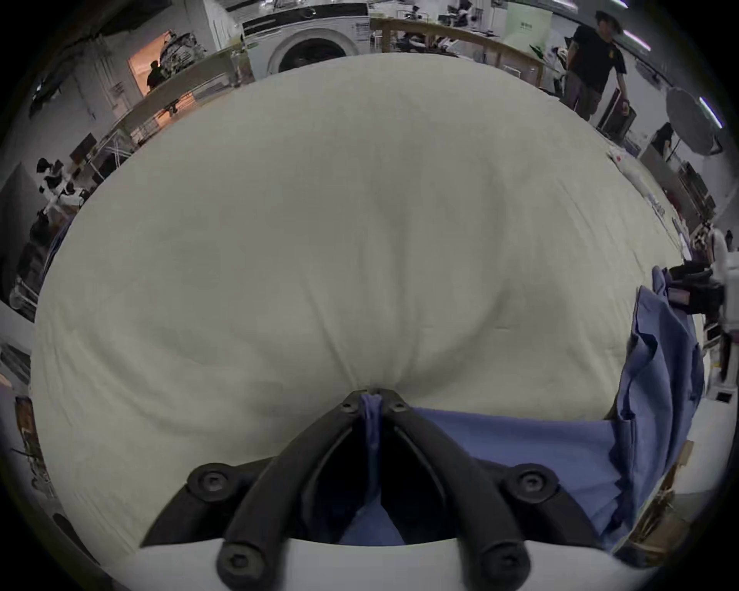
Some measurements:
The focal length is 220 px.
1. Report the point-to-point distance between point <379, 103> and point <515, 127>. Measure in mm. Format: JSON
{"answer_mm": 183}
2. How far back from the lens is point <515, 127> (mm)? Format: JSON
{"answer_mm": 192}
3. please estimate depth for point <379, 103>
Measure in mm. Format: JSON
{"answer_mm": 196}
